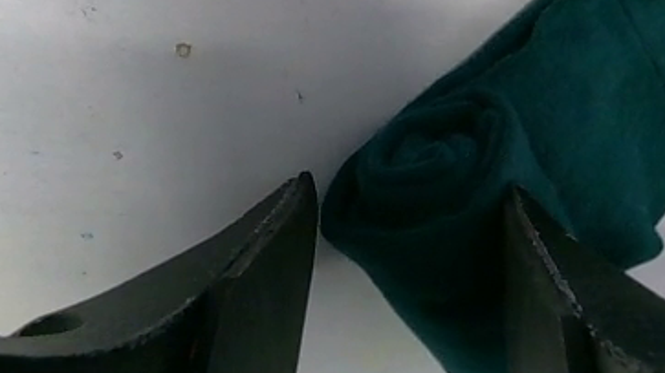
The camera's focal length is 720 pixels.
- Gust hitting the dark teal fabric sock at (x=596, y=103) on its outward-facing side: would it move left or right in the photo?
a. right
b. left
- b
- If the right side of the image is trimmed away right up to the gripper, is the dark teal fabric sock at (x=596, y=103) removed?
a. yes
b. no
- a
